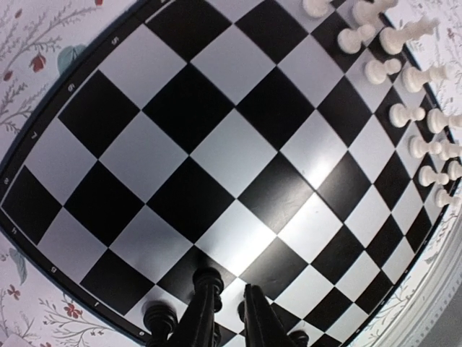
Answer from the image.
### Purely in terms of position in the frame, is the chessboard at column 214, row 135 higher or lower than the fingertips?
In the frame, the chessboard at column 214, row 135 appears higher than the fingertips.

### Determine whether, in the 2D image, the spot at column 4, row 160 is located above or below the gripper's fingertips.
In the 2D image, the spot at column 4, row 160 is above the gripper's fingertips.

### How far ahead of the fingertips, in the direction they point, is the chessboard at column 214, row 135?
5.0 centimeters along the approach axis.

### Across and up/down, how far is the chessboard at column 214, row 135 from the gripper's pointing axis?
Shift 0.8 centimeters to the left and 5.2 centimeters up.

